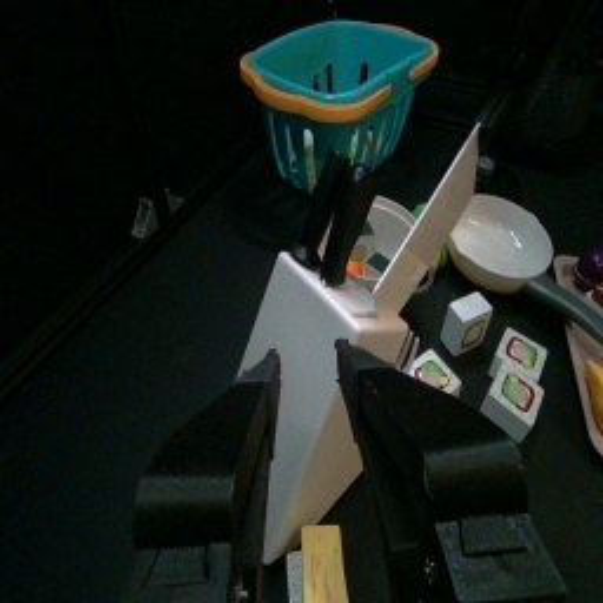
From where this photo was taken, how far away is pixel 149,222, in cm? No need to be exact. Tell me briefly.
Answer:
From the viewpoint of this photo, pixel 149,222 is 45 centimeters away.
Would you say pixel 69,385 or pixel 206,187 is farther from the camera? Tell me briefly.
Answer:
Of pixel 69,385 and pixel 206,187, the one sitting further away is pixel 206,187.
Find the depth of pixel 67,401. Give it in cm. No need to be exact. Tell me briefly.
Answer:
Pixel 67,401 lies at roughly 34 centimeters from the camera.
